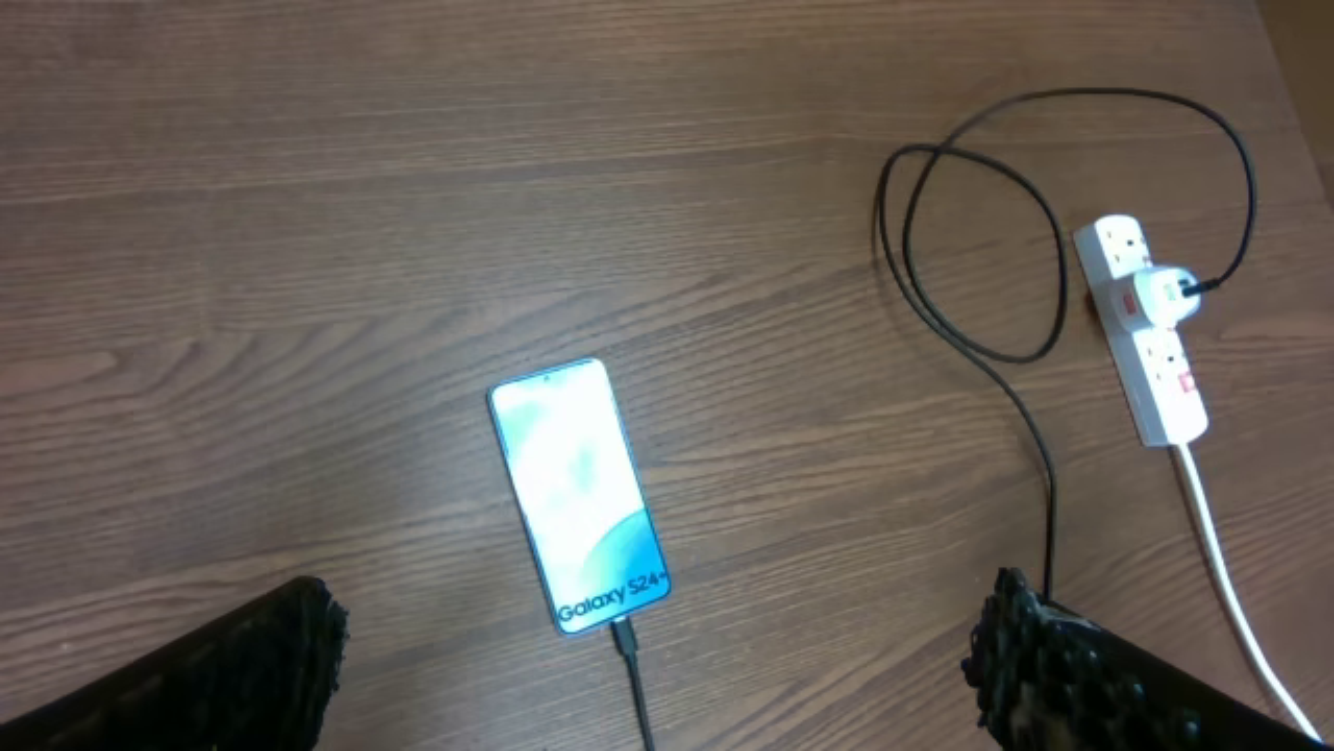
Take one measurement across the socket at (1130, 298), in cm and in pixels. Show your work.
True span ≈ 20.6 cm
Edge pixels: (1103, 217), (1179, 442)
Span in the image = √((1179 − 1103)² + (442 − 217)²) = 237 px
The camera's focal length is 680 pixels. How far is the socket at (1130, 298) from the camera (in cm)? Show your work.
Distance from the camera = focal length × true span / span in the image = 680 × 20.6 / 237 = 59.1 cm
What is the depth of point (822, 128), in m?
0.55
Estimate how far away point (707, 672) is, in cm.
43.2
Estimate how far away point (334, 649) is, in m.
0.10
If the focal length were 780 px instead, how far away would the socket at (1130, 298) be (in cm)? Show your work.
Distance from the camera = focal length × true span / span in the image = 780 × 20.6 / 237 = 67.8 cm
